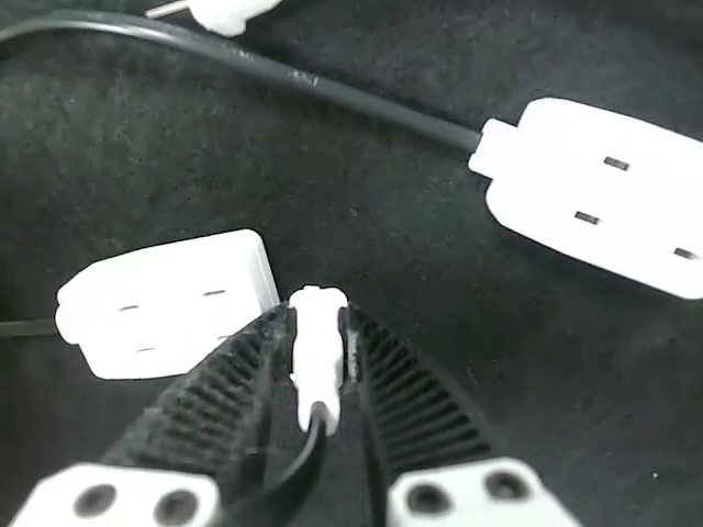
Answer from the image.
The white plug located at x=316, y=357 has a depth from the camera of 4.6 inches.
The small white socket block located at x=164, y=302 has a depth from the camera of 4.9 inches.
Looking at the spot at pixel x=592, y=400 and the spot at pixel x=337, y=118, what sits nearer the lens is the spot at pixel x=337, y=118.
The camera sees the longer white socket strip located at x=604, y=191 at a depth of 3.8 inches.
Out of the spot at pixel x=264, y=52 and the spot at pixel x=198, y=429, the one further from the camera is the spot at pixel x=264, y=52.
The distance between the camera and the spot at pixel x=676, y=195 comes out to 3.7 inches.
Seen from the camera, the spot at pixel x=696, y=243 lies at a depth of 3.7 inches.
